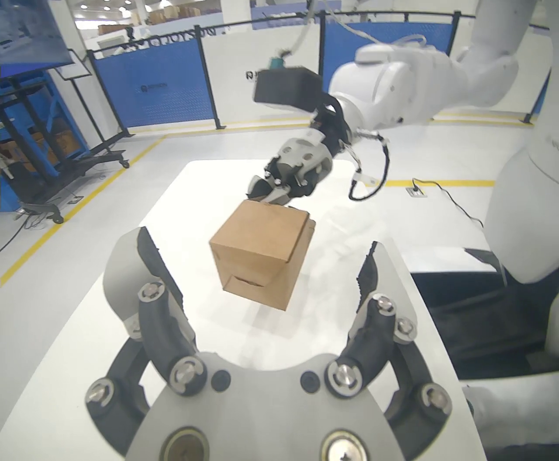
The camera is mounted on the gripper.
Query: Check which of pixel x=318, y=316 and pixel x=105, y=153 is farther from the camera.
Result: pixel x=105, y=153
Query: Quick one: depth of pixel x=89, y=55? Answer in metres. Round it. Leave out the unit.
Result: 2.5
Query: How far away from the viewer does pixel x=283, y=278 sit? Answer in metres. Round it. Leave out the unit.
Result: 0.2
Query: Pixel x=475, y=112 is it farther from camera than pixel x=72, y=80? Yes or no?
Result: yes
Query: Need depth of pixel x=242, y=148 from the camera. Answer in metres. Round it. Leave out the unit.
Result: 2.4
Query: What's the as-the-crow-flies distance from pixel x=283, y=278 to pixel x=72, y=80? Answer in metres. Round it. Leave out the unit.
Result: 3.4
